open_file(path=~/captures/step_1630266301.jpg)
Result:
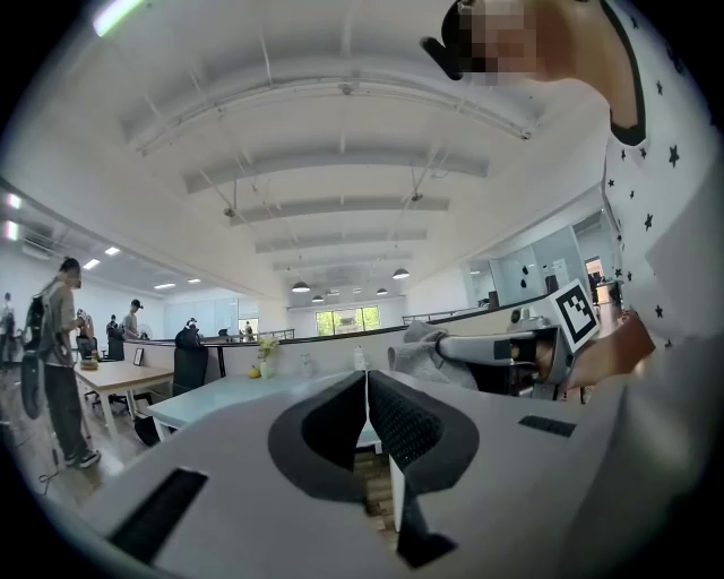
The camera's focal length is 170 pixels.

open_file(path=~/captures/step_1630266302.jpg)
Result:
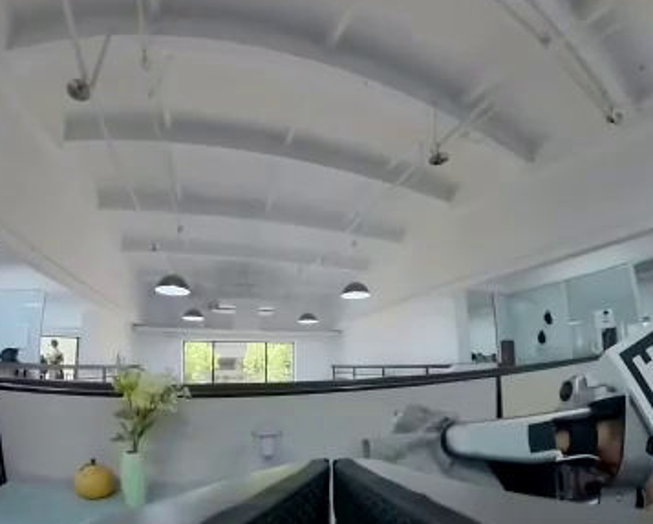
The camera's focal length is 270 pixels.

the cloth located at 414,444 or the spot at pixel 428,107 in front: The cloth located at 414,444
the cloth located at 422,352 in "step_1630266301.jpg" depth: 0.6 feet
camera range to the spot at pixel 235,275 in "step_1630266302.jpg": 19.6 feet
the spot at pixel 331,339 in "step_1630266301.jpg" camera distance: 4.2 feet
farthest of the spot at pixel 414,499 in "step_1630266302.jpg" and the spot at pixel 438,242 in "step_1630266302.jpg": The spot at pixel 438,242 in "step_1630266302.jpg"
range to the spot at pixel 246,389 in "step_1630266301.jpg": 2.7 feet
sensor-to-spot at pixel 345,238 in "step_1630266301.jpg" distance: 16.6 feet
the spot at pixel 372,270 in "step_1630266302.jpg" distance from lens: 20.6 feet
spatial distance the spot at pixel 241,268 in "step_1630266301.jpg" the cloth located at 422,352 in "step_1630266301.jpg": 16.5 feet
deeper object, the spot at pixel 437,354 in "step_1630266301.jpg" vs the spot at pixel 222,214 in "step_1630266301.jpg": The spot at pixel 222,214 in "step_1630266301.jpg"
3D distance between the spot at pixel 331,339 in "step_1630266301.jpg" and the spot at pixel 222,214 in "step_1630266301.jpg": 12.5 feet
